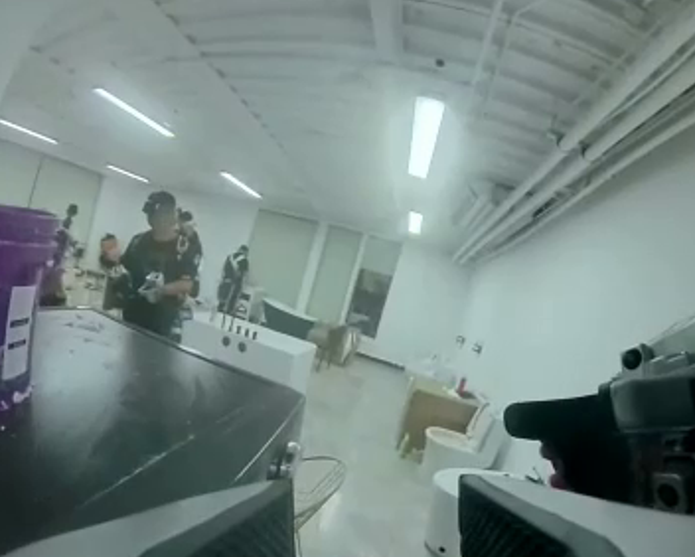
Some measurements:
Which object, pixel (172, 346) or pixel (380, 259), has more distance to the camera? pixel (380, 259)
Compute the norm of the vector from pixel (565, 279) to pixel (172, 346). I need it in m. around 2.42 metres
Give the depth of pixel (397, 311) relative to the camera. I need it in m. around 4.55 metres
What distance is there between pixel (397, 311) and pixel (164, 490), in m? around 4.49 metres
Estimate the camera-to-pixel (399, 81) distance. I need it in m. around 1.78 metres
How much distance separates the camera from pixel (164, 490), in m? around 0.17 metres
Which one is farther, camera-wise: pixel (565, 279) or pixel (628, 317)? pixel (565, 279)
